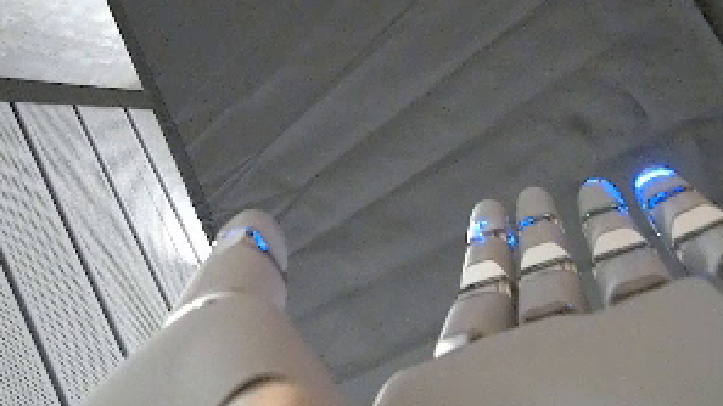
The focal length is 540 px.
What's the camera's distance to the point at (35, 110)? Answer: 1733 mm
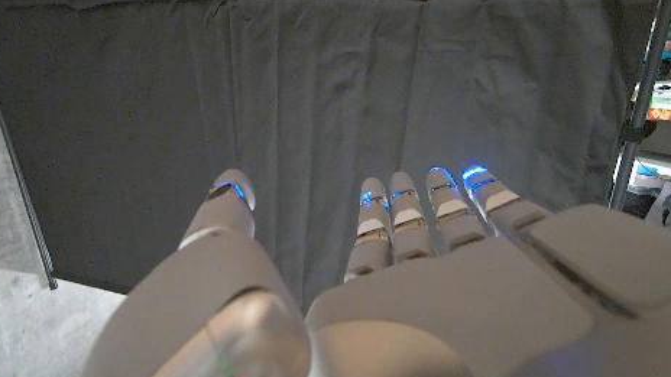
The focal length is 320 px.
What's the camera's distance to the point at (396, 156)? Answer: 686 mm
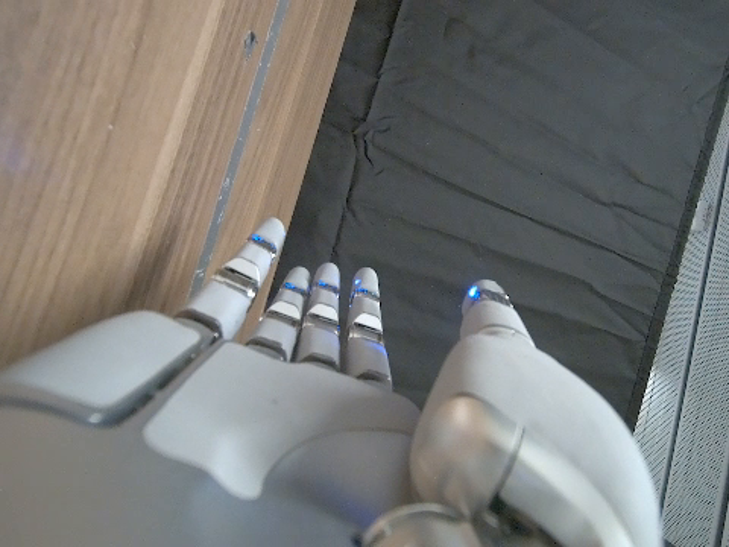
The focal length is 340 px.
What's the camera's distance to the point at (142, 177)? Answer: 163 mm
